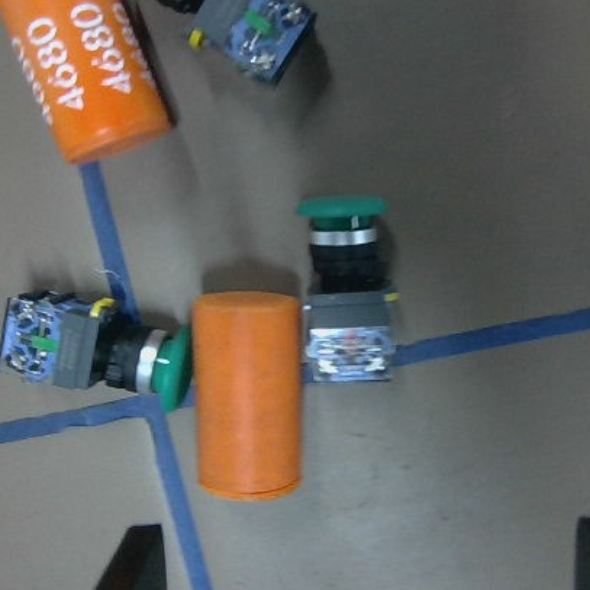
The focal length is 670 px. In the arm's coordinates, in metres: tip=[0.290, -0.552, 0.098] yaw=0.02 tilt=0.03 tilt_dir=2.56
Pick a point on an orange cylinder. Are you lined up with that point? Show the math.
Orange cylinder: at (74, 45)
Spot straight below the gripper: (351, 407)
Error right in the picture ~ -0.095 m
Error up in the picture ~ 0.138 m
Picture right, in the arm's axes = (cos(yaw), sin(yaw)) = (cos(0.02), sin(0.02)) = (1.000, 0.020)
Picture up, in the arm's axes = (-sin(yaw), cos(yaw)) = (-0.020, 1.000)
Move = error right * picture right + error up * picture up = -0.095 * (1.000, 0.020) + 0.138 * (-0.020, 1.000) = (-0.098, 0.136) m
New position = tip + move = (0.290, -0.552) + (-0.098, 0.136) = (0.192, -0.416) m
Distance to move = sqrt((-0.098)**2 + 0.136**2) = 0.168 m
Lined up (within 0.02 m)? 0.168 >= 0.02, so no
